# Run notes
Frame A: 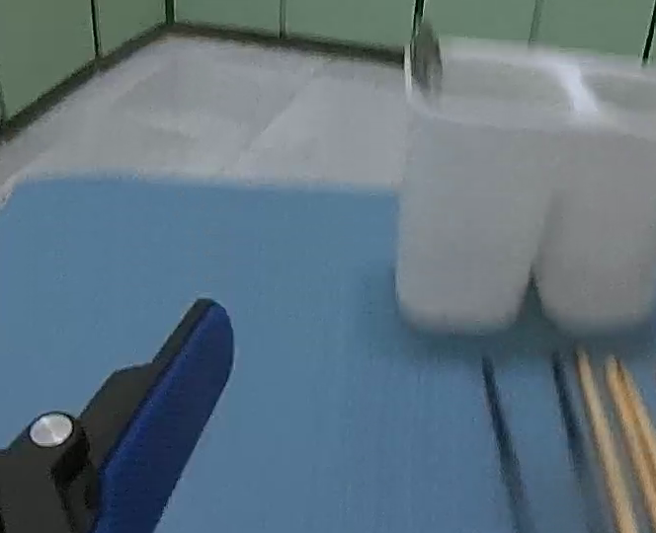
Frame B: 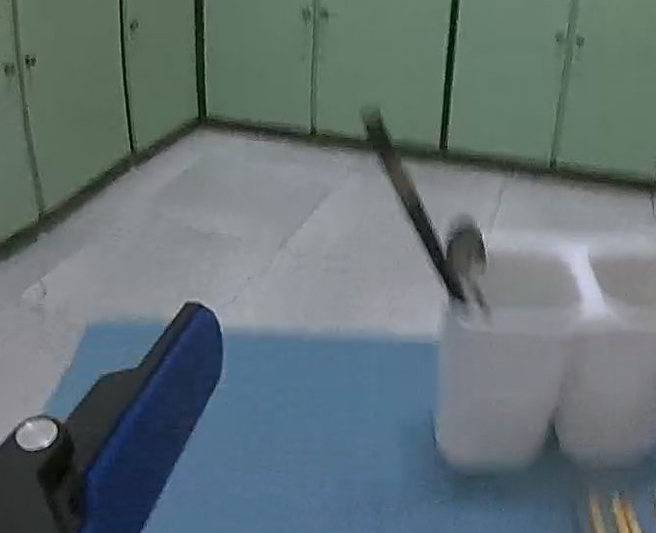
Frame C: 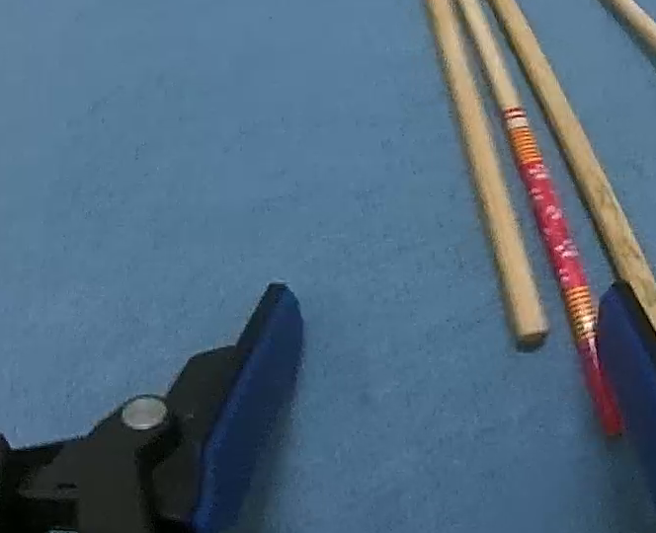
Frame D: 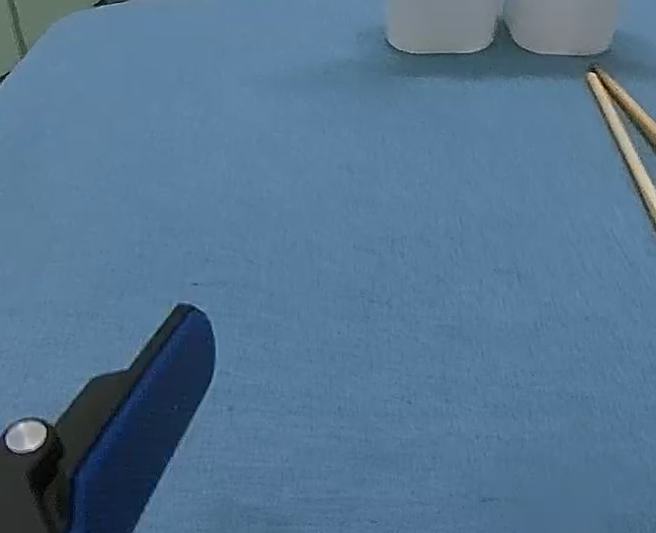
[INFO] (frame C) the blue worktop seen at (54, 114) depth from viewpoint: 16.4cm
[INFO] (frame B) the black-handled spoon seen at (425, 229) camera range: 26.3cm
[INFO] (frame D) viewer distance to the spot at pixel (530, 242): 22.1cm
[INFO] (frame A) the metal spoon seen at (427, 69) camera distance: 25.5cm
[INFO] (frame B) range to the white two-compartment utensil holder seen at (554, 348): 28.4cm
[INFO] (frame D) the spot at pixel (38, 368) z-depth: 19.7cm
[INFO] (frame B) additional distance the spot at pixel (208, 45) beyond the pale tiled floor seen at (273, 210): 38.9cm
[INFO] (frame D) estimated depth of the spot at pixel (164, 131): 29.8cm
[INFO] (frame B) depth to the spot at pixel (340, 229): 163.6cm
